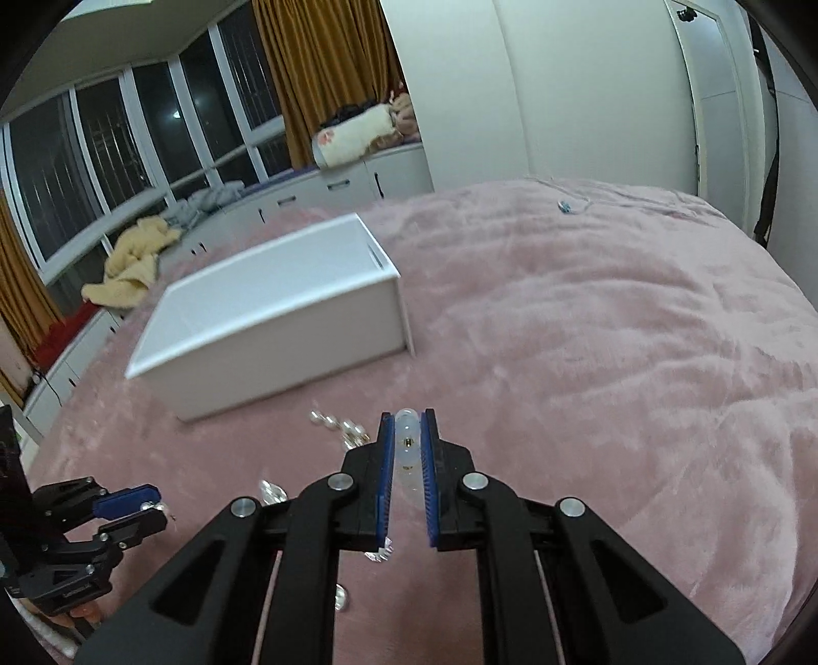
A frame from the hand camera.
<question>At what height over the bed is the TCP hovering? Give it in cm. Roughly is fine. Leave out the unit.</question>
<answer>10</answer>
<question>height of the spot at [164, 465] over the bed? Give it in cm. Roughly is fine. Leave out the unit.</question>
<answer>3</answer>
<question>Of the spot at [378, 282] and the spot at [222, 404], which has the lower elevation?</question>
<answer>spot at [222, 404]</answer>
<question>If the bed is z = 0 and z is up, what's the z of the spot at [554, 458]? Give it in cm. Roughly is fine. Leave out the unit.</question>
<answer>0</answer>
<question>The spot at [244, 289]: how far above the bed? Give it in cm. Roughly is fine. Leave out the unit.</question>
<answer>8</answer>
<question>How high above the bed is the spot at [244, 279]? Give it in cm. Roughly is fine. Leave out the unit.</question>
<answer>9</answer>
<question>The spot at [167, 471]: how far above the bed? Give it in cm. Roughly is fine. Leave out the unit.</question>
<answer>3</answer>
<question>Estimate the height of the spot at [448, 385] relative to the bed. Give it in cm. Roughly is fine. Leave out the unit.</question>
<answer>0</answer>
